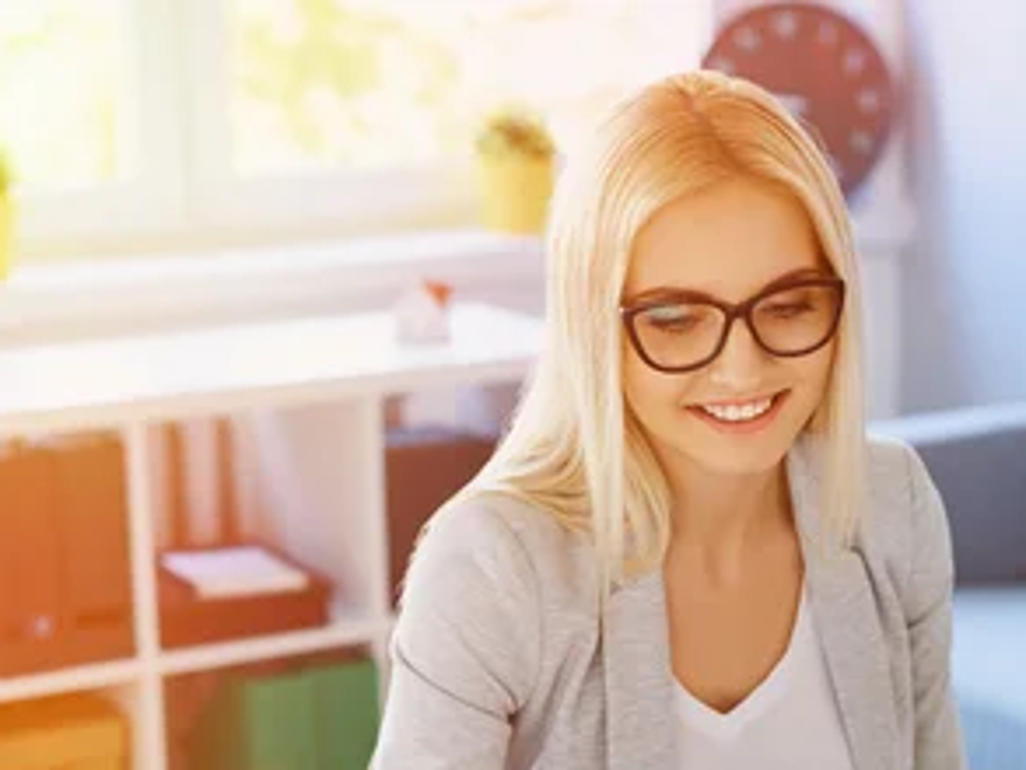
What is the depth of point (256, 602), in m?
3.75
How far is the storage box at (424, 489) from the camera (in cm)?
391.8
